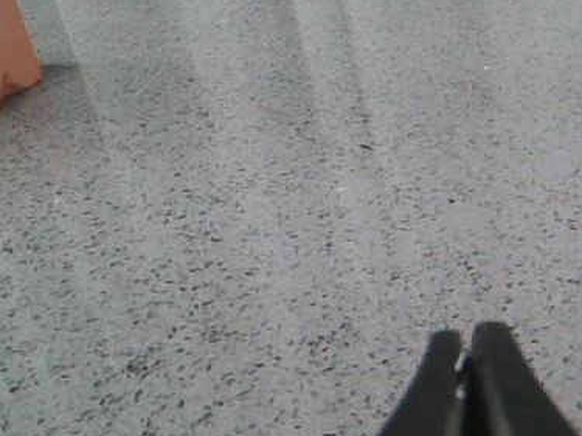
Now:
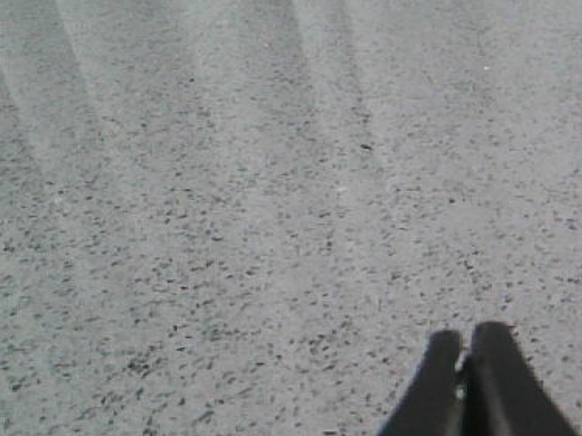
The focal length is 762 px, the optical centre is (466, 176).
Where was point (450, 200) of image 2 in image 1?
[450, 201]
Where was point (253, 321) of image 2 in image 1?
[252, 323]
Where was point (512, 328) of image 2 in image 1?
[513, 329]
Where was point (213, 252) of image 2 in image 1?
[212, 252]
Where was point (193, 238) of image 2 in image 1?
[192, 238]
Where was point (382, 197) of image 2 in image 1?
[382, 198]
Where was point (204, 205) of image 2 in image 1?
[203, 206]
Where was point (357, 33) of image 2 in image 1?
[357, 32]
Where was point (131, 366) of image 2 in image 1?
[129, 368]
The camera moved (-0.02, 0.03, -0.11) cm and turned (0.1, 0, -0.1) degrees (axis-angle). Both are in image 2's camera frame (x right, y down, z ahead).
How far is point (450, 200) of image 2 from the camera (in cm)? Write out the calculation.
Match in image 1: (450, 201)
Lens distortion: small
Corrected for the turn = (450, 201) rotated by (-0.1, 0, 0.1) degrees = (450, 202)
Disparity in y = 202 - 200 = 2 px, too small to triangulate
Estimated depth: about 28.9 cm
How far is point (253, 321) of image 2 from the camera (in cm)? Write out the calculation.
Match in image 1: (252, 323)
Lens distortion: small
Corrected for the turn = (252, 323) rotated by (-0.1, 0, 0.1) degrees = (252, 324)
Disparity in y = 324 - 321 = 3 px, too small to triangulate
Estimated depth: about 23.4 cm
